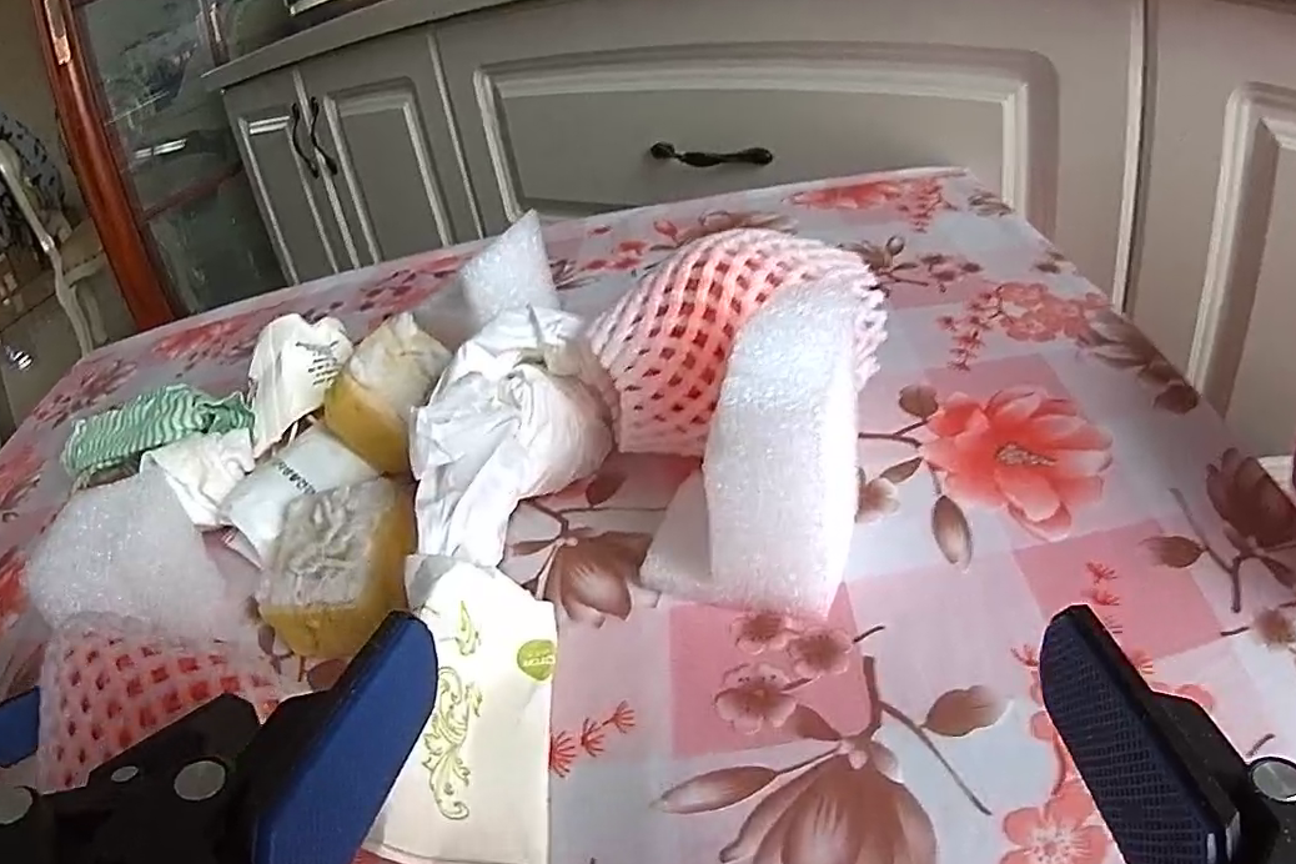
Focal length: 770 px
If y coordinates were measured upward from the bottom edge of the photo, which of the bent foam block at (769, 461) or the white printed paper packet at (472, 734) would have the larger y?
The bent foam block
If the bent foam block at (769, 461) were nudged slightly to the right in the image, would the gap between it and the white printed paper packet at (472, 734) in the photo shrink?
No
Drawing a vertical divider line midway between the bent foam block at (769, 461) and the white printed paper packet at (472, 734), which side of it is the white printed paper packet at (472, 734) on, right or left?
Left
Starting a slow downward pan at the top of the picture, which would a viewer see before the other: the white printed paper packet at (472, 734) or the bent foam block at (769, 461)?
The bent foam block
